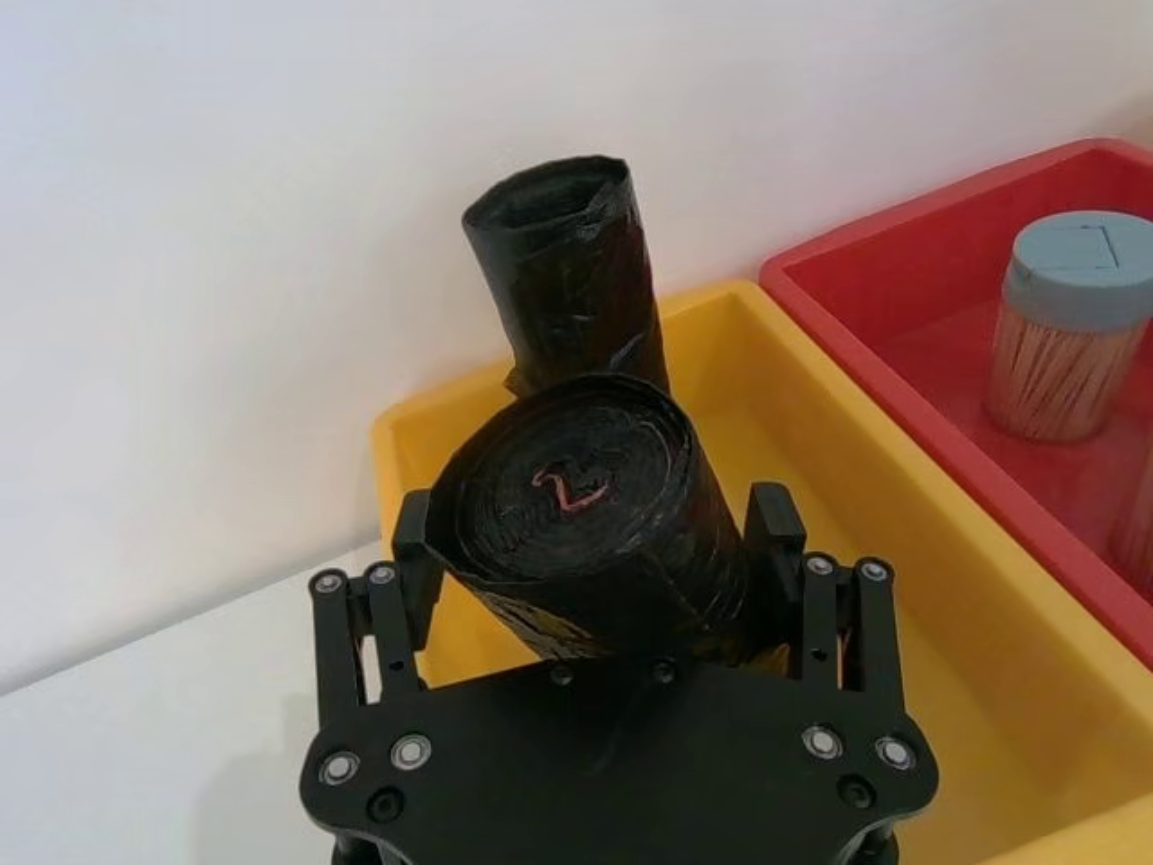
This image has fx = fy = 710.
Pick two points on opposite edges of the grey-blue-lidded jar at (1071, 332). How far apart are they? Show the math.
Actual size ≈ 9.1 cm
Opposite edges: (1054, 440), (1092, 211)
Size in pixels = sqrt((1092 - 1054)^2 + (440 - 211)^2) = 232 px
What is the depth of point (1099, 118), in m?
0.35
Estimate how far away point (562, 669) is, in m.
0.12
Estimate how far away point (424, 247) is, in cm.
27.2
